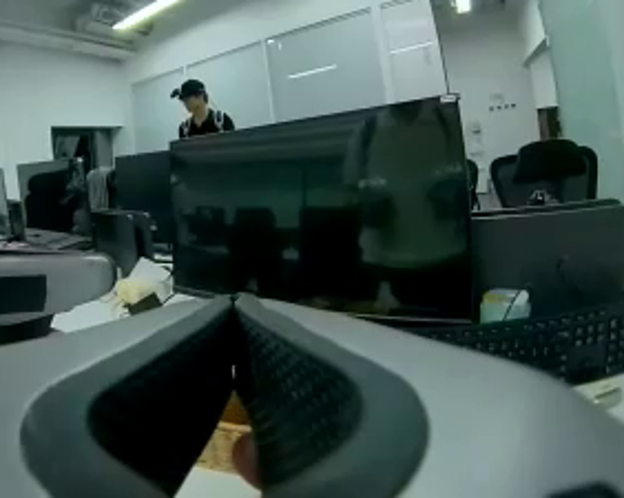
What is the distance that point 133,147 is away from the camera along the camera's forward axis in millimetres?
4097

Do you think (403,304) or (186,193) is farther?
(186,193)

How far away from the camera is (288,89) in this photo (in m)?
3.05

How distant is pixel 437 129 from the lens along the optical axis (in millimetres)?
497

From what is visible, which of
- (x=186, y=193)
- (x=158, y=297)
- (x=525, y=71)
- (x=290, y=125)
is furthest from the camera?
(x=525, y=71)

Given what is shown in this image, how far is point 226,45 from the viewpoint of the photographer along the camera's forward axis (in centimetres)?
309.5

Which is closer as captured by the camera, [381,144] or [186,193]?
[381,144]

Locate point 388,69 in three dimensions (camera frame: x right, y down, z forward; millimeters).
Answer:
(732, -1510, 2656)

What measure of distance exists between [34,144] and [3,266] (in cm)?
439.1

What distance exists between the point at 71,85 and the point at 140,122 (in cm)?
108.3

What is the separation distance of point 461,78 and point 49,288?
324.2cm

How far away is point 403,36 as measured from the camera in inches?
98.71

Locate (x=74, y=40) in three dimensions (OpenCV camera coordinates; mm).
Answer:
(-2899, -2384, 2835)

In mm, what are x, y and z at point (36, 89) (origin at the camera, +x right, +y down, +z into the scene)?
(-3328, -1715, 2836)

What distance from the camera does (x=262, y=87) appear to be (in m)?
3.14

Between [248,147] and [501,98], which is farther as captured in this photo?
[501,98]

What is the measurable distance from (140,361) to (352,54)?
3208 millimetres

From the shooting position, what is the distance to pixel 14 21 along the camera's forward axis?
86.12 inches

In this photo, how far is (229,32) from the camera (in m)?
3.03

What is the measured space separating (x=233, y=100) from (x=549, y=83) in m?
3.07

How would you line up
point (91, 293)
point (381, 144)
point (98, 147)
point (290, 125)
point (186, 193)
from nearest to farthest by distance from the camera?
point (91, 293) < point (381, 144) < point (290, 125) < point (186, 193) < point (98, 147)

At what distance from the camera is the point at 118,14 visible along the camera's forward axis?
288.9 centimetres

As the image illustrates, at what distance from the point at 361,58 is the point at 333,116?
2.63m
